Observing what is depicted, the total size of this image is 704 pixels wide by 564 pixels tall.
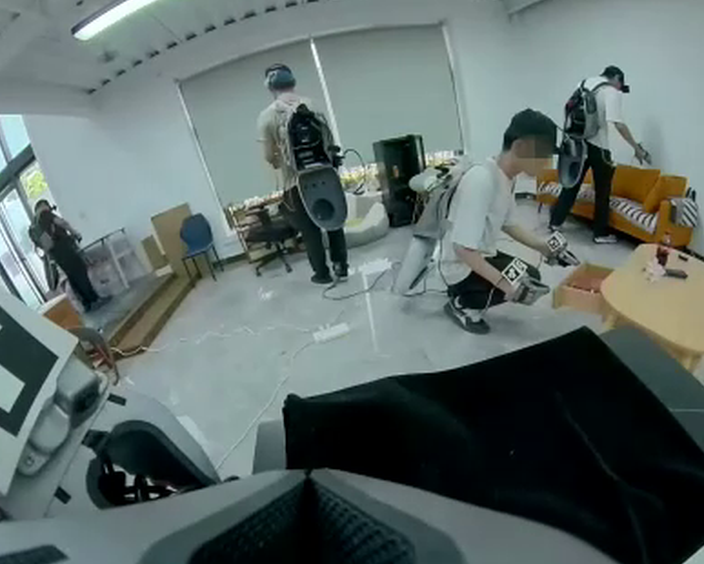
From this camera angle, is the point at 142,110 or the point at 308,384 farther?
the point at 142,110

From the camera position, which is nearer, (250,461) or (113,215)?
(250,461)

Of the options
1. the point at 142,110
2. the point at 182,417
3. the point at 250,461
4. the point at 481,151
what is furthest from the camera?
the point at 481,151

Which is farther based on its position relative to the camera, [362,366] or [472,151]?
[472,151]

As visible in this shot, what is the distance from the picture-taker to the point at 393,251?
277.8 centimetres

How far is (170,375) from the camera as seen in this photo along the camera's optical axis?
1587 millimetres

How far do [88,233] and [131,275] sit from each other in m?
0.982

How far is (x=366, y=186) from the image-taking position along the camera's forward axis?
379.9cm

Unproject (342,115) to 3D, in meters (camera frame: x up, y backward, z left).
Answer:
(2.163, -3.412, 0.070)

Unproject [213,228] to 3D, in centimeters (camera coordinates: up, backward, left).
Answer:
(81.3, -358.8, 191.0)

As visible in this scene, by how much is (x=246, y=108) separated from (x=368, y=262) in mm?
2575

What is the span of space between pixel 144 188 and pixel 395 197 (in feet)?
10.955

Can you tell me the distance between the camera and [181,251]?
3.455 m

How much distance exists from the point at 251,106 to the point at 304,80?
28.65 inches

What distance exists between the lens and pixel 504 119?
3.563 meters

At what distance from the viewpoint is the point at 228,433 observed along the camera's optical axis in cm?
109.5

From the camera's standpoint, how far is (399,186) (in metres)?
3.399

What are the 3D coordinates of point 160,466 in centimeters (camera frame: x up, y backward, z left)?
(-13.2, -14.1, 13.9)

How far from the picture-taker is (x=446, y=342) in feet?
4.737

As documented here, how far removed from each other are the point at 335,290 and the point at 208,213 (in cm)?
244.2

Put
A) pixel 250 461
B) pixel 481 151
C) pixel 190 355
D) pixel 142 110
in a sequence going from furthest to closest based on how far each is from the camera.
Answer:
pixel 481 151 > pixel 142 110 > pixel 190 355 > pixel 250 461

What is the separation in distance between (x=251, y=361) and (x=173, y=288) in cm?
220.6

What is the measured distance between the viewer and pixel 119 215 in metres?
3.114
